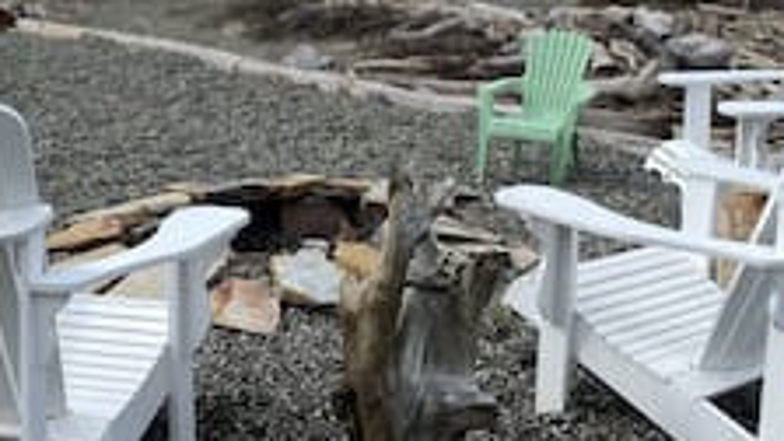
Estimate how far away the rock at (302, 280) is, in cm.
467.2
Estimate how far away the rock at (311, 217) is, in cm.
553.9
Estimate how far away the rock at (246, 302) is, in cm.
448.4
